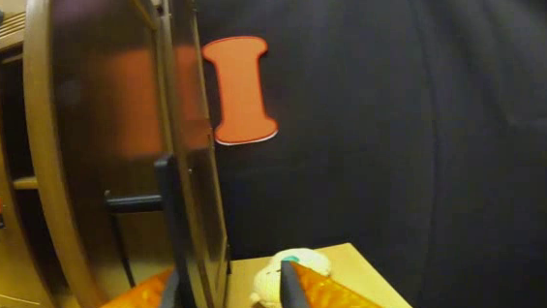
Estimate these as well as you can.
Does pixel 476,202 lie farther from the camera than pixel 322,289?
yes
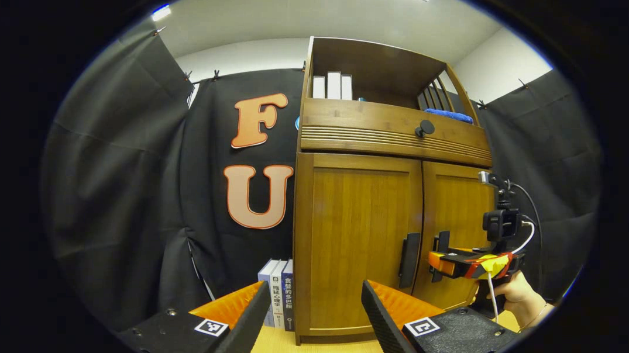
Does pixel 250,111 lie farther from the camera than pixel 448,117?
yes
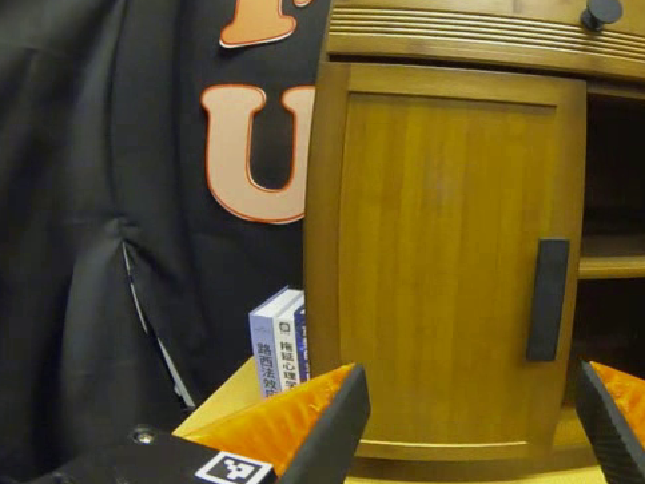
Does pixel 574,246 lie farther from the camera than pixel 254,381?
no
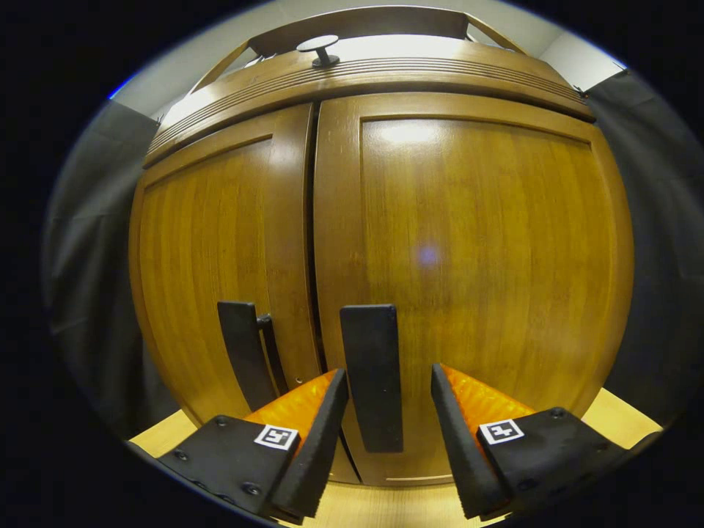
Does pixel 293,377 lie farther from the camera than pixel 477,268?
yes
